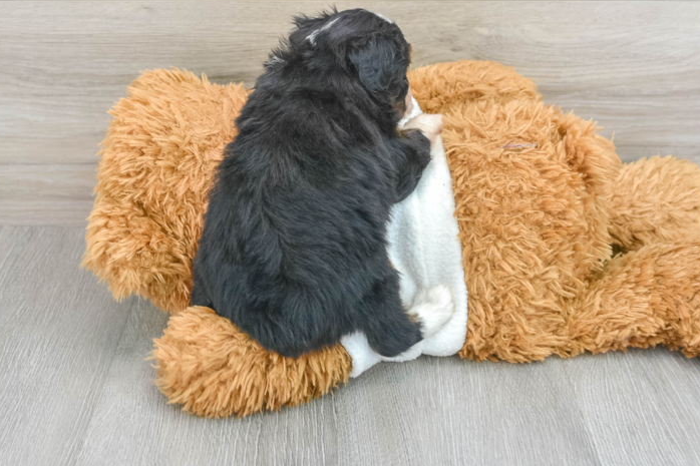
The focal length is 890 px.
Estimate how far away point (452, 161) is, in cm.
69.3
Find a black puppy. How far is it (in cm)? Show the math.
Location: (315, 192)
Edge pixels: (285, 355), (354, 9)
Span in pixels = √((354 − 285)² + (355 − 9)²) = 353 px
Real span ≈ 25.0 cm
Depth = focal length × real span / span in pixels = 890 × 25.0 / 353 = 63.0 cm
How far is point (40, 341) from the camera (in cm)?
74.9
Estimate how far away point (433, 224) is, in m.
0.678
